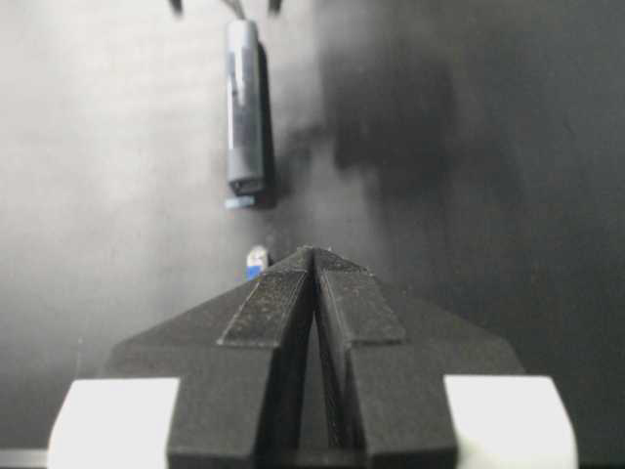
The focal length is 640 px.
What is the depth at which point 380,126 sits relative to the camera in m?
0.41

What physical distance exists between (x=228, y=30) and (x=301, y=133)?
8.2 cm

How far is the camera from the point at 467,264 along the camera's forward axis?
360 mm

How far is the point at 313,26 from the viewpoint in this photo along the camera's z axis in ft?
1.49

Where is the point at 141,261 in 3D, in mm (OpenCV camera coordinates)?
(-98, 10, 370)

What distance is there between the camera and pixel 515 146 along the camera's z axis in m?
0.40

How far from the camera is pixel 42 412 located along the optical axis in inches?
12.99

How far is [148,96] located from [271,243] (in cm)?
14.4

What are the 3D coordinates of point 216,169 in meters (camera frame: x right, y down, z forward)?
(-0.058, -0.047, 0.398)

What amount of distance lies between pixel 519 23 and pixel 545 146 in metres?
0.11

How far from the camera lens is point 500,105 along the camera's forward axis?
41.2 centimetres

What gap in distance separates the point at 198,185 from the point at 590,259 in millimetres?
234

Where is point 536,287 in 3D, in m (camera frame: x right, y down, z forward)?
(0.126, 0.024, 0.351)

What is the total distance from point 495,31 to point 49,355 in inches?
14.03

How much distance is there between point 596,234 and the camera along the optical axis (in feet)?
1.20

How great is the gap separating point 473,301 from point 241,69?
0.20 metres

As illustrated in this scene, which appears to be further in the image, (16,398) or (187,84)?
(187,84)

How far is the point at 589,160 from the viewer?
1.278ft

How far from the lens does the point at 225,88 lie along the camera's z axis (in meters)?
0.43
